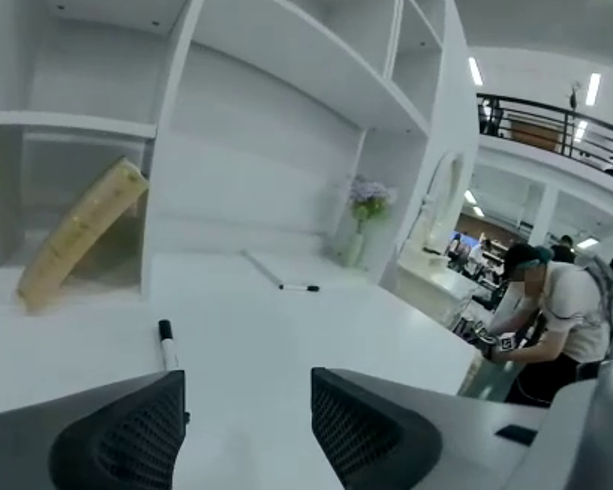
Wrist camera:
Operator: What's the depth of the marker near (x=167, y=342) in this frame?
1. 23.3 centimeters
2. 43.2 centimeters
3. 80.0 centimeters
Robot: 1. 23.3 centimeters
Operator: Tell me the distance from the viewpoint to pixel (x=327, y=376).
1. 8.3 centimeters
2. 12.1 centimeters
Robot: 1. 8.3 centimeters
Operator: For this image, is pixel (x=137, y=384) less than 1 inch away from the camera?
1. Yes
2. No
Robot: 2. No
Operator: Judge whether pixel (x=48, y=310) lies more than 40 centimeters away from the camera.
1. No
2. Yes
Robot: 1. No
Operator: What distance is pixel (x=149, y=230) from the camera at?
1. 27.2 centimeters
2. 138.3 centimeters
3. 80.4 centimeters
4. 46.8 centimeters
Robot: 1. 27.2 centimeters
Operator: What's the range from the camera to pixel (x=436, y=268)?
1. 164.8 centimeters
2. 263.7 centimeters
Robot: 1. 164.8 centimeters
